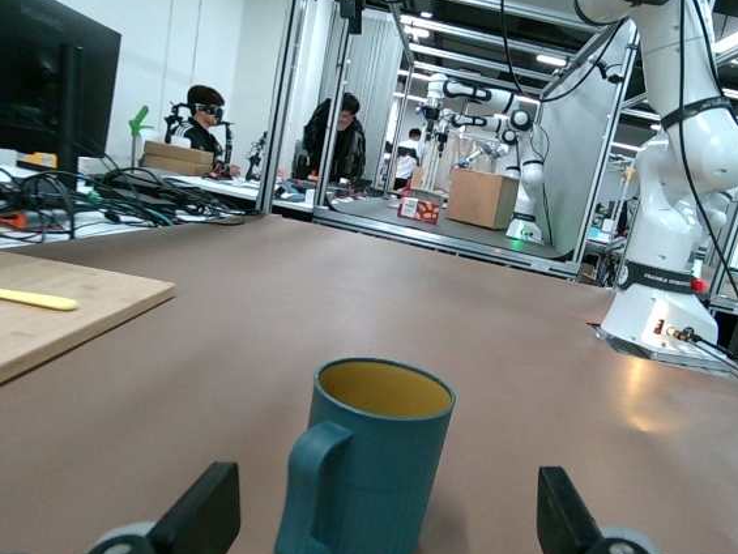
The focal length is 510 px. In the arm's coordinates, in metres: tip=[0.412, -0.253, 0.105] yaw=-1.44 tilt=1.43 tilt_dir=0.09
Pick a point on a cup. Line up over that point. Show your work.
Cup: pixel (367, 468)
Spot straight below the gripper: below the picture
Gap right in the picture ≈ -0.007 m
Gap up in the picture ≈ 0.079 m
Picture right, in the arm's axes = (cos(yaw), sin(yaw)) = (cos(-1.44), sin(-1.44)) = (0.130, -0.991)
Picture up, in the arm's axes = (-sin(yaw), cos(yaw)) = (0.991, 0.130)
Move = gap right * picture right + gap up * picture up = -0.007 * (0.130, -0.991) + 0.079 * (0.991, 0.130) = (0.077, 0.017) m
Target = tip + move = (0.412, -0.253) + (0.077, 0.017) = (0.489, -0.236) m
Length of the move = sqrt(0.077^2 + 0.017^2) = 0.079 m
Lined up before moving (within 0.02 m)? 0.079 >= 0.02, so no
